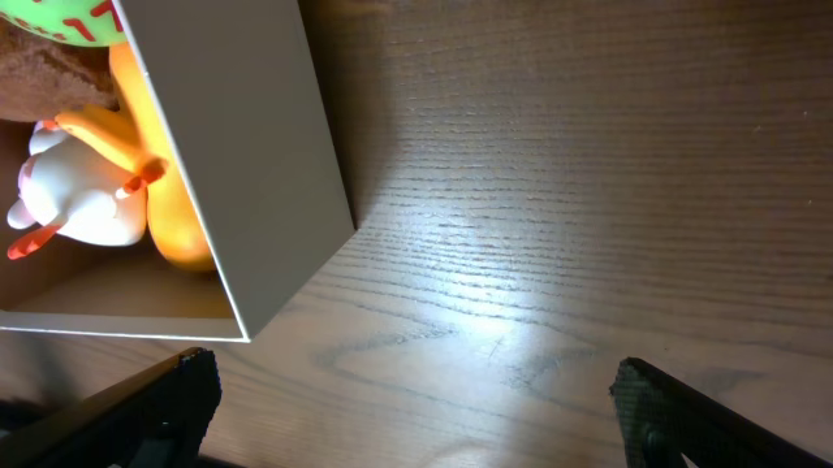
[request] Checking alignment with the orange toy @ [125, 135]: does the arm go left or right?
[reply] Left!
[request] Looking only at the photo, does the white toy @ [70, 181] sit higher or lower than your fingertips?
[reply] The white toy @ [70, 181] is higher in the photo.
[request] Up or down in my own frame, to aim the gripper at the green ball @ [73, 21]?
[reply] You'd move up.
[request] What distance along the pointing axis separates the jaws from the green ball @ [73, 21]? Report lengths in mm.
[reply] 84 millimetres forward.
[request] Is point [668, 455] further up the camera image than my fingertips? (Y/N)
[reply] N.
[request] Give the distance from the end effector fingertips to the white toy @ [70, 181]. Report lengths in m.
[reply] About 0.190 metres straight-line.
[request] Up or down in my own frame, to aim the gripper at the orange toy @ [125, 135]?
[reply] Shift up.
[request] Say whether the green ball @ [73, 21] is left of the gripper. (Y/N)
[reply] Y
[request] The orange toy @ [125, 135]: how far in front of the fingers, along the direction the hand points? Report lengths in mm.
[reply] It's 114 millimetres.
